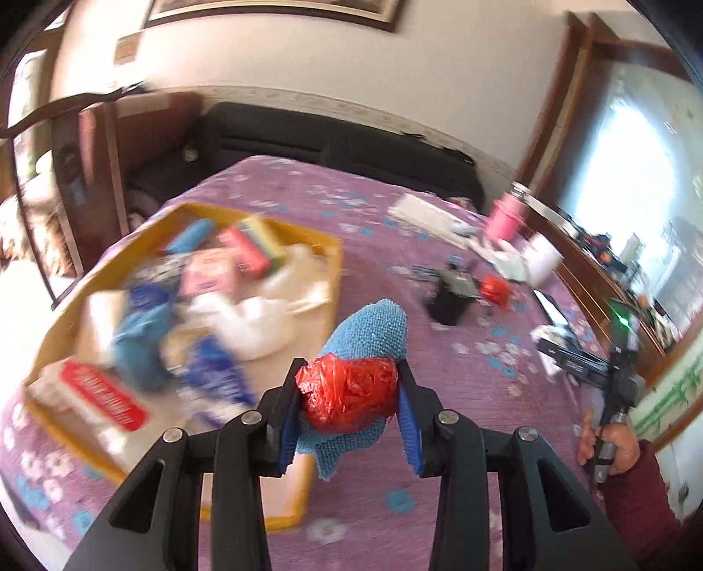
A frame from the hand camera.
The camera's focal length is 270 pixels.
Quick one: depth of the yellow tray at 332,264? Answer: 31 centimeters.
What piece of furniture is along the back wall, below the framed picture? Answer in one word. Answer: Sofa
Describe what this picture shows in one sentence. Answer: A black gripper holds a blue cloth and something red and shiny over a table with a purple floral cover, with a box of assorted items on the left and another gripper held by a hand on the right.
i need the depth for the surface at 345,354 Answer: 11 centimeters.
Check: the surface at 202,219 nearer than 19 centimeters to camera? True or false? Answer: False.
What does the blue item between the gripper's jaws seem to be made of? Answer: It seems to be made of soft, textured fabric.
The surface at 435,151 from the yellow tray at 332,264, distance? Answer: 156 centimeters.
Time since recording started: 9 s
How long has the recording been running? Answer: 9 seconds
